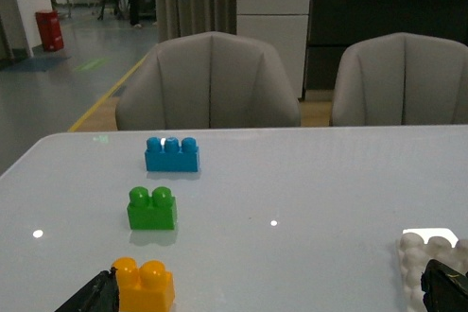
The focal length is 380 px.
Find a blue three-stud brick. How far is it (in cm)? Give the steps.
Pixel: (171, 154)
Edges: (145, 155), (198, 155)
Size in the image = 198 - 145 = 53 px
Physical size ≈ 9.8 cm
Distance = focal length × physical size / size in the image = 380 × 9.8 / 53 = 70.3 cm
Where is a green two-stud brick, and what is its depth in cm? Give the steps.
Pixel: (153, 208)
Edges: (127, 208), (175, 208)
Size in the image = 175 - 127 = 48 px
Physical size ≈ 6.7 cm
Distance = focal length × physical size / size in the image = 380 × 6.7 / 48 = 53.0 cm
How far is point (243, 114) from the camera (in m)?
1.05
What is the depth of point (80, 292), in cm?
8.8
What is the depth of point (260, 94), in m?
1.00
